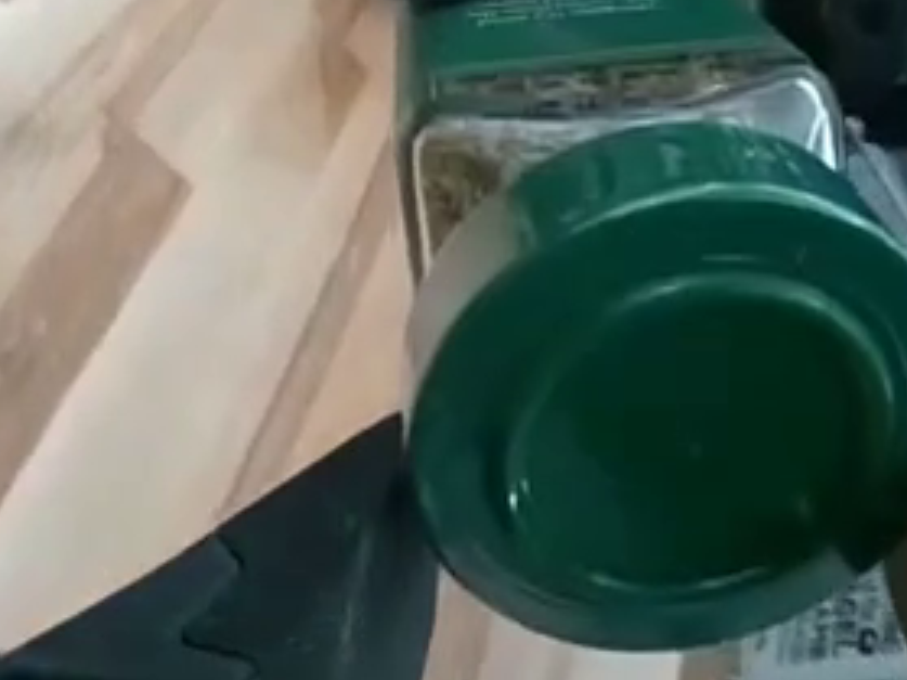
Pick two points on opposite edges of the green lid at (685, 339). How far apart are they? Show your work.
Real size ≈ 4.5 cm
Edges: (685, 125), (685, 645)
Size in pixels = 645 − 125 = 520 px
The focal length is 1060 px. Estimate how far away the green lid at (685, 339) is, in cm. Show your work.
Depth = focal length × real size / size in pixels = 1060 × 4.5 / 520 = 9.2 cm
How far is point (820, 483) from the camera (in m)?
0.087
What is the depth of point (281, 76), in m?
0.465
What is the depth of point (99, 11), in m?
0.394
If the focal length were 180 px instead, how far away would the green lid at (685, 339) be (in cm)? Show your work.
Depth = focal length × real size / size in pixels = 180 × 4.5 / 520 = 1.6 cm
